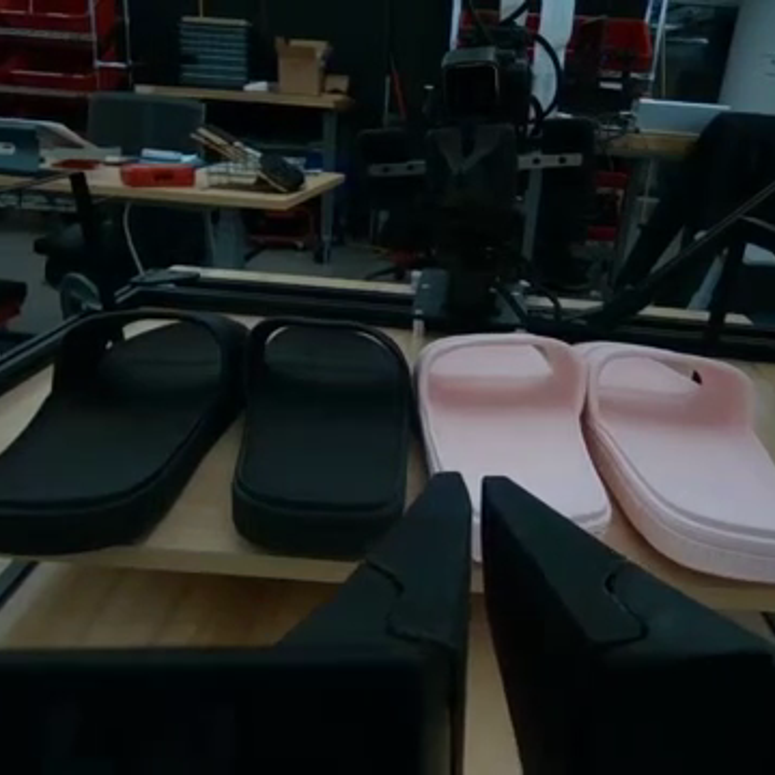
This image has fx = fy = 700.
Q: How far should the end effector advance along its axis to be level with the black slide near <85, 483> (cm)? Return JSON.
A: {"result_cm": 17.4}
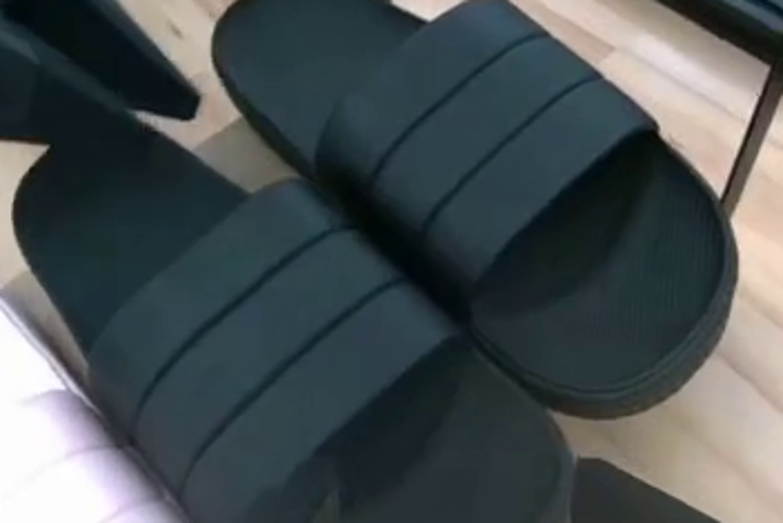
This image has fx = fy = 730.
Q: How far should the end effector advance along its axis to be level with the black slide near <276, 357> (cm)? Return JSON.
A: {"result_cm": 9.2}
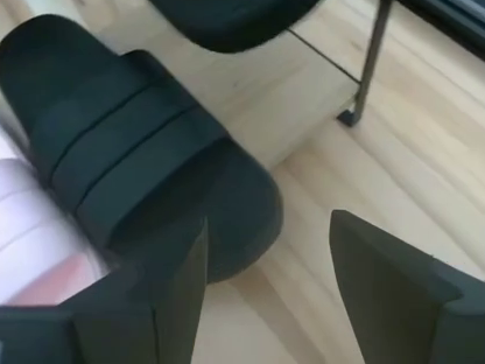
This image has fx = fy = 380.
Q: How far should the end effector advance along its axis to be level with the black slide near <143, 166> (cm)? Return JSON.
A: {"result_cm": 8.4}
